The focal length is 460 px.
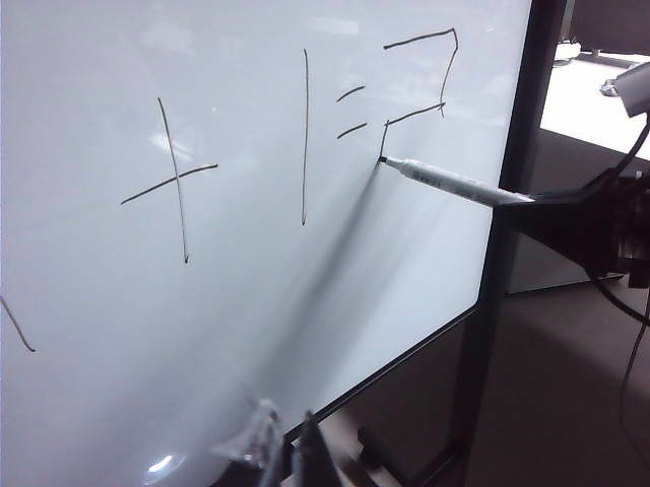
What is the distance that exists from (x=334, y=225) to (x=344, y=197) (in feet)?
0.08

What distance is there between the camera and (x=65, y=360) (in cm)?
28.1

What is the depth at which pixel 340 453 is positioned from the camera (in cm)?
118.9

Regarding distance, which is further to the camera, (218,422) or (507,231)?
(507,231)

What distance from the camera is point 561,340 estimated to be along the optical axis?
142.0 centimetres

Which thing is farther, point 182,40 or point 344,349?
point 344,349

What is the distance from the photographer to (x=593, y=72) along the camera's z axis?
129.5cm

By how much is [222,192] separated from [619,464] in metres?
1.21

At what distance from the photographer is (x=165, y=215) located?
0.28 m

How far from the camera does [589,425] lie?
3.840ft

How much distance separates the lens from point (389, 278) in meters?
0.47

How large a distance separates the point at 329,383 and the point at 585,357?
117.2 centimetres

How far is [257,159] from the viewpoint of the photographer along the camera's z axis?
0.31 m

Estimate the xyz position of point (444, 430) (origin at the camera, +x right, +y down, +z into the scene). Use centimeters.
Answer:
(28.9, 48.8, 121.2)

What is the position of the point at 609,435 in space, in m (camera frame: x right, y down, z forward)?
(0.683, 0.473, 1.143)

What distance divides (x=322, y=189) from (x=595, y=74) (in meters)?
1.26

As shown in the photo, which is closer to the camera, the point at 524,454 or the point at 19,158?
the point at 19,158

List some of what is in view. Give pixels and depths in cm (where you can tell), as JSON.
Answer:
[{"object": "answer strokes", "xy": [415, 114], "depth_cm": 39.4}, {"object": "black upright post", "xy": [508, 233]}, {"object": "whiteboard", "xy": [204, 334], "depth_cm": 34.2}]
